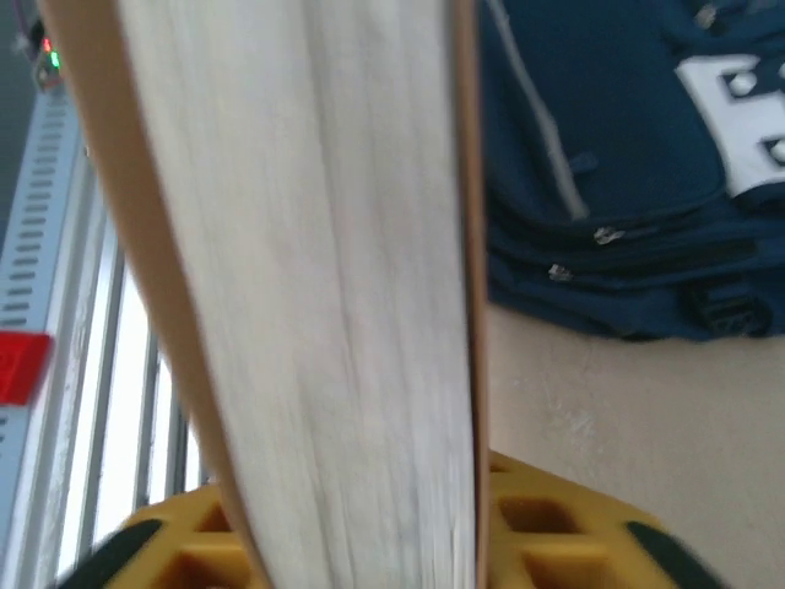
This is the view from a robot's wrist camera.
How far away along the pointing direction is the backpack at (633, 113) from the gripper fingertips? ~265 millimetres
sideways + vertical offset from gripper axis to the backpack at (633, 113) 155 millimetres to the right, 42 millimetres up
